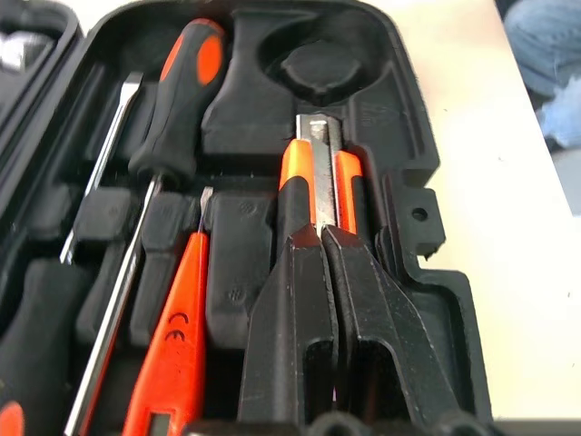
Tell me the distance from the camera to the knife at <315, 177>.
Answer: about 12.3 cm
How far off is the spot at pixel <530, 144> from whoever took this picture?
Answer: about 15.6 cm
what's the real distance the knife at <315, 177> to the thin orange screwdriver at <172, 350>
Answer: about 6.9 cm
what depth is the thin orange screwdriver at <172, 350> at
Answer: about 9.2 cm
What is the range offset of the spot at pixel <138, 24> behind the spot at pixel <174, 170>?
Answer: about 4.4 cm
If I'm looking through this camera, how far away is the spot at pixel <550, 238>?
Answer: about 13.2 cm
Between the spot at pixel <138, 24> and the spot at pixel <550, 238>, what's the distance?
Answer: about 20.1 cm
